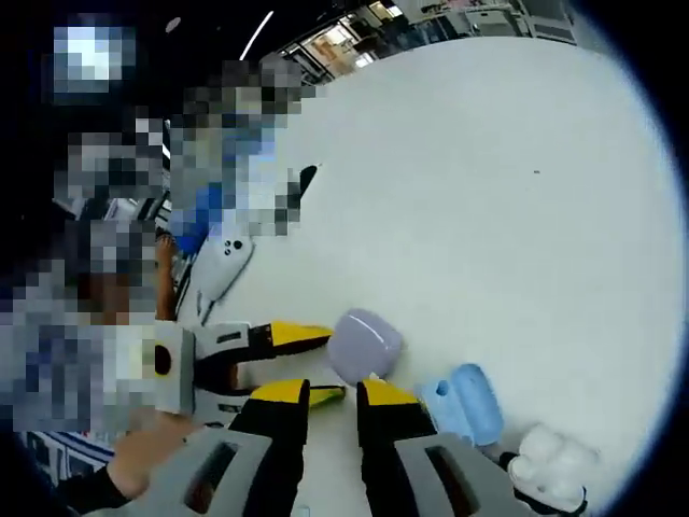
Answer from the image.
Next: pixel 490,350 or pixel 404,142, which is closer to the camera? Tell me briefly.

Pixel 490,350, by the look of it.

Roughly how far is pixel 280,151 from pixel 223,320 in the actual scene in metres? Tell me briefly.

~0.482 metres

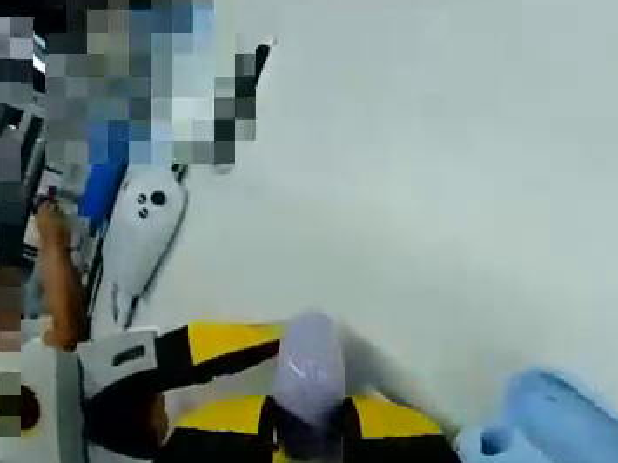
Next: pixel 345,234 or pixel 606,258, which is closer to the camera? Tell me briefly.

Pixel 606,258, by the look of it.

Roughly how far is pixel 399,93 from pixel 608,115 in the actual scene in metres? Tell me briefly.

~0.105 metres

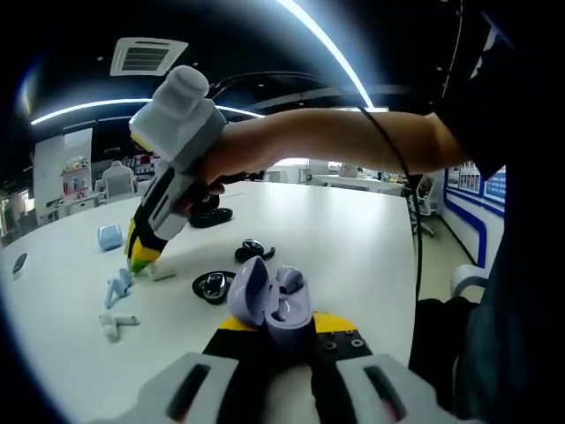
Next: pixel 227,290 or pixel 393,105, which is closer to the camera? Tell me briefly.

Pixel 227,290, by the look of it.

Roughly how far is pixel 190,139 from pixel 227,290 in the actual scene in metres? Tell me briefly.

~0.128 metres

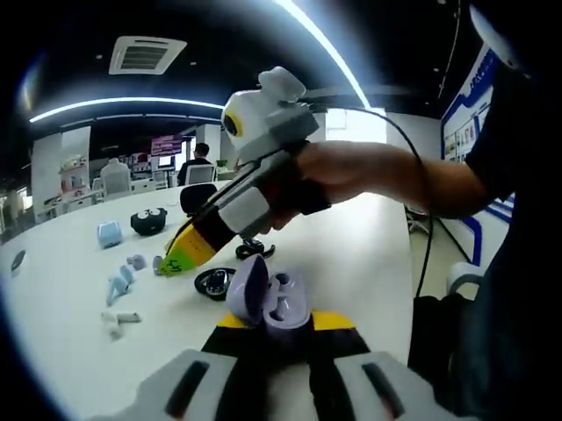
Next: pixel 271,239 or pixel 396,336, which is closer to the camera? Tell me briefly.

Pixel 396,336, by the look of it.

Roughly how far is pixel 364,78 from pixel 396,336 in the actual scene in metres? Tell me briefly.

~4.071 metres

